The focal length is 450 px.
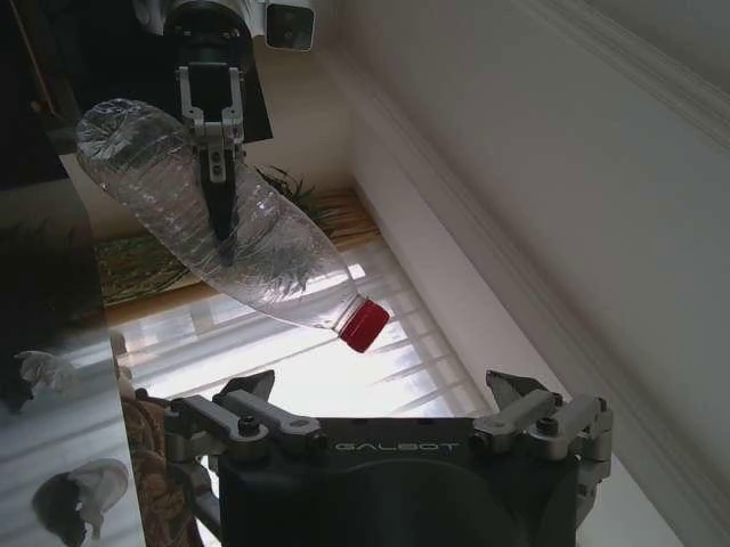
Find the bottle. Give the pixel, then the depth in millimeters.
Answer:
(267, 248), 275 millimeters

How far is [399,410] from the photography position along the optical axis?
2.664 m

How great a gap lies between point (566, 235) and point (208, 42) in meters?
1.952

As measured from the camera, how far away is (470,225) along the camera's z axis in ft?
7.891

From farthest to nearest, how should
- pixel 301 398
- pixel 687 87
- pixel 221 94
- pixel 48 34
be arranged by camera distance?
pixel 301 398 > pixel 48 34 > pixel 687 87 > pixel 221 94

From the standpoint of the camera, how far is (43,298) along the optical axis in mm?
507

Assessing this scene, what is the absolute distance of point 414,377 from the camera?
2.842m

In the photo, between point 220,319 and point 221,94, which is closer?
point 221,94

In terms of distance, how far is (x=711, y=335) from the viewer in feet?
4.975

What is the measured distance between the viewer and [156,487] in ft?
4.717

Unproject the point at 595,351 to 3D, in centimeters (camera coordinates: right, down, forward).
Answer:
(105.8, 33.3, 198.5)

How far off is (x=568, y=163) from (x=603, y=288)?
0.550 meters

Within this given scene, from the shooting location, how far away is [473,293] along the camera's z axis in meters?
2.356

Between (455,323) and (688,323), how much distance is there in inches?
49.62

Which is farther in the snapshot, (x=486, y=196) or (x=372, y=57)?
(x=372, y=57)

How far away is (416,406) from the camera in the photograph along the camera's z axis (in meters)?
2.734

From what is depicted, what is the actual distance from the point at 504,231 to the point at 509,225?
0.069 meters

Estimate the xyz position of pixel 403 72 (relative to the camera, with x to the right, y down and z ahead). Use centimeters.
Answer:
(27.5, -129.5, 280.2)
